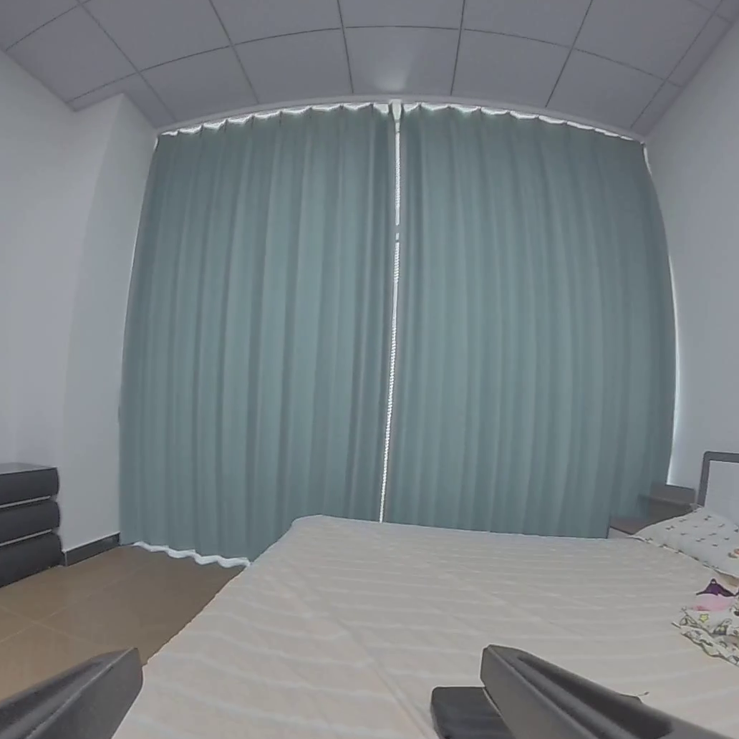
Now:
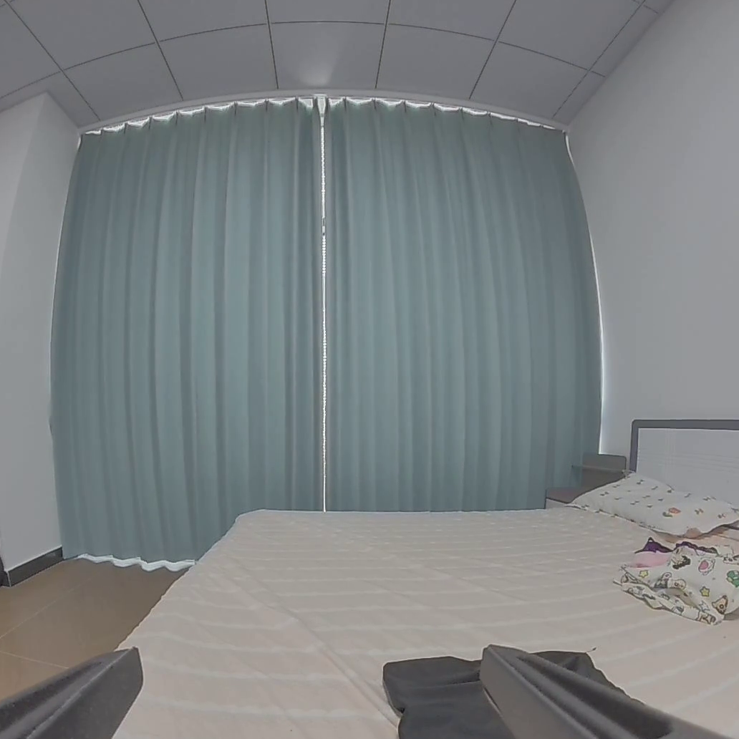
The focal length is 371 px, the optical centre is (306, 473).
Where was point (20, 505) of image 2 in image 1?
[83, 491]
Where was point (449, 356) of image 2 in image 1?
[519, 373]
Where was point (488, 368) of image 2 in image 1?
[559, 387]
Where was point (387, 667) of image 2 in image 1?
[436, 692]
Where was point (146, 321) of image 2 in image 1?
[217, 320]
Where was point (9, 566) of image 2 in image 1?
[67, 547]
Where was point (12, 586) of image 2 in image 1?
[68, 566]
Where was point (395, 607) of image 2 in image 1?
[448, 630]
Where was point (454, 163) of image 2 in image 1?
[530, 173]
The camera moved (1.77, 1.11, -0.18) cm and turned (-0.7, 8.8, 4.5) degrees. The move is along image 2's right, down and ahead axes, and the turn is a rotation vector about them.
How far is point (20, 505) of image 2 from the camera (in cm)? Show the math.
Same point in image 1: (83, 491)
Lens distortion: too large to triangulate
Depth by eye: about 174.7 cm
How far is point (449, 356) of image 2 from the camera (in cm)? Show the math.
Same point in image 1: (519, 373)
Lens distortion: too large to triangulate
Depth by eye: about 188.4 cm
